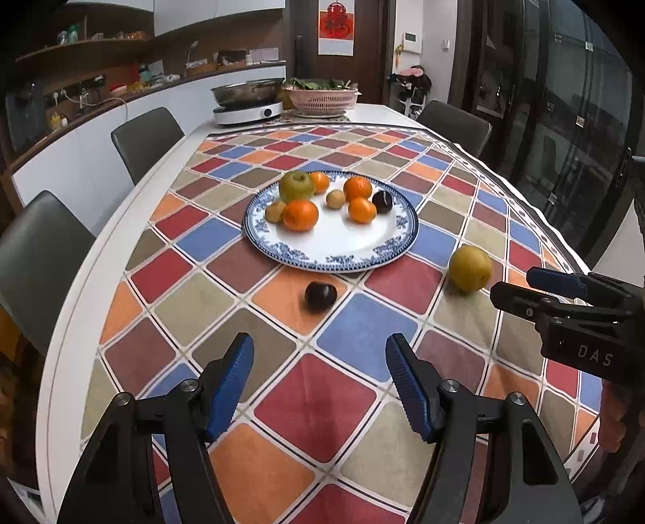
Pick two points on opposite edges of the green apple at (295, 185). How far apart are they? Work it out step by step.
True span ≈ 4.5 cm
Edge pixels: (278, 189), (313, 183)
Span in pixels = sqrt((313 - 278)^2 + (189 - 183)^2) = 36 px
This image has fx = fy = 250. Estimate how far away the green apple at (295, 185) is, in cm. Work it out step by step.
Depth = focal length * true span / span in pixels = 250 * 4.5 / 36 = 31.2 cm
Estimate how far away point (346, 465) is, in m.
0.13
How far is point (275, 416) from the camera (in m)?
0.15
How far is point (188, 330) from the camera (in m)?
0.20
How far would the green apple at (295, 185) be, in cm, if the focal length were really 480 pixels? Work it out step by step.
Depth = focal length * true span / span in pixels = 480 * 4.5 / 36 = 60.0 cm
